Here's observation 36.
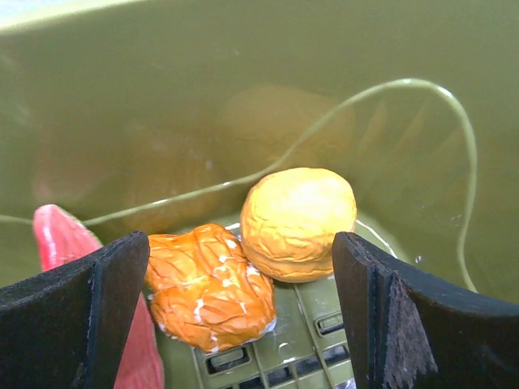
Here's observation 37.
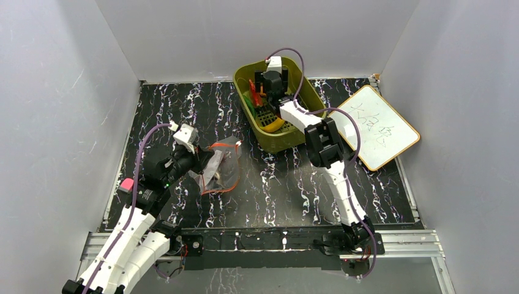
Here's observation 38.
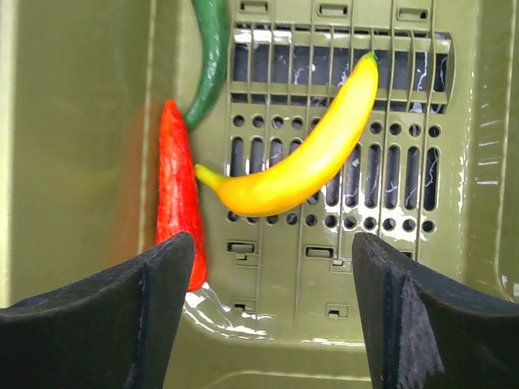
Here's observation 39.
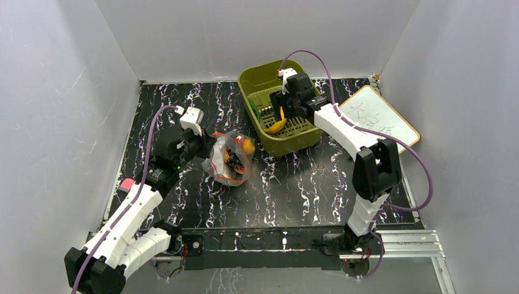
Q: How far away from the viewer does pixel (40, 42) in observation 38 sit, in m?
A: 0.162
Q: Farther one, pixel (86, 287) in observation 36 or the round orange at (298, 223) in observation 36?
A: round orange at (298, 223) in observation 36
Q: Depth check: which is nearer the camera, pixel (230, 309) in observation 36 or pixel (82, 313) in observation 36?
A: pixel (82, 313) in observation 36
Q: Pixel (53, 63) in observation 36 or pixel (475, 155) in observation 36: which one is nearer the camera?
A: pixel (53, 63) in observation 36
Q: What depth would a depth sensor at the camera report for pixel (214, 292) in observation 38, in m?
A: 0.293
